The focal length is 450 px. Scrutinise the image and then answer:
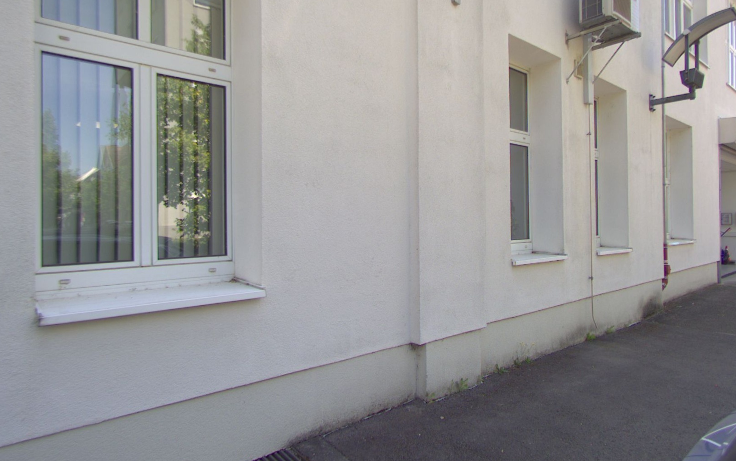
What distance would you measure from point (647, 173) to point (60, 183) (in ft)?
25.6

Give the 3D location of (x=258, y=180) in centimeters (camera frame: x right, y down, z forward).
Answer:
(-70, -31, 285)

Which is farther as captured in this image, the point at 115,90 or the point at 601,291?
the point at 601,291

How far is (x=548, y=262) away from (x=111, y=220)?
433 centimetres

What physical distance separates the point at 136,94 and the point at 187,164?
760 millimetres

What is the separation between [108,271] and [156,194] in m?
0.68

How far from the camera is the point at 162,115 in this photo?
3.23m

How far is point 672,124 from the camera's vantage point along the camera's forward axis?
31.1 feet

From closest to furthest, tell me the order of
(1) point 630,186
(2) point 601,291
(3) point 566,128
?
(3) point 566,128 < (2) point 601,291 < (1) point 630,186

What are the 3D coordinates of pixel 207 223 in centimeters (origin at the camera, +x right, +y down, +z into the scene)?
(-124, -6, 344)

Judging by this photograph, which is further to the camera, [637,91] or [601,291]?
[637,91]

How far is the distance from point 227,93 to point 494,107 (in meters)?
2.64

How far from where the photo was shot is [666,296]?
8237mm

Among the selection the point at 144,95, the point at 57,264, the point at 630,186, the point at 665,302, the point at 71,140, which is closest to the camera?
the point at 57,264

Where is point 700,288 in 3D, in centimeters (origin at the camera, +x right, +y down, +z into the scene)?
(693, 116, 966)

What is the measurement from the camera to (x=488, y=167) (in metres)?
4.37

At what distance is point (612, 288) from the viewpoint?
6.29 meters

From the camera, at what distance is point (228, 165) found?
9.98ft

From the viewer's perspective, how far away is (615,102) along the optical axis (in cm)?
683

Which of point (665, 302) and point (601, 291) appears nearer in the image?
point (601, 291)

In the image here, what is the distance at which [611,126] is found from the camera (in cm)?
687

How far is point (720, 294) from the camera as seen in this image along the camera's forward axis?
29.8 feet

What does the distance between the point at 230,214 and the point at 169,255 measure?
1.97ft
